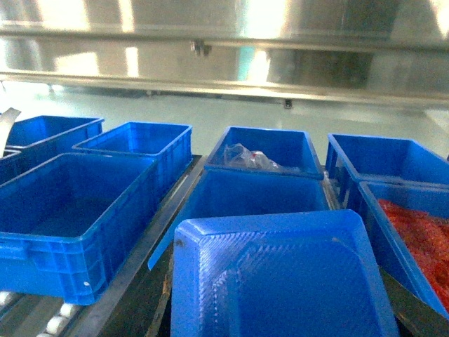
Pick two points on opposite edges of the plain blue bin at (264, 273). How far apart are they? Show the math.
Actual size ~ 4.7 cm
Edge pixels: (173, 273), (379, 273)
Size in pixels = 379 - 173 = 206 px
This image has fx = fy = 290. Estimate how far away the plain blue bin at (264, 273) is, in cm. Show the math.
Depth = focal length * actual size / size in pixels = 290 * 4.7 / 206 = 6.6 cm
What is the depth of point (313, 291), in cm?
6.1
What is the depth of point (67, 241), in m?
0.487
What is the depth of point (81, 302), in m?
0.560
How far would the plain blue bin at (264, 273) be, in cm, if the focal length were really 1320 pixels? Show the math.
Depth = focal length * actual size / size in pixels = 1320 * 4.7 / 206 = 30.1 cm
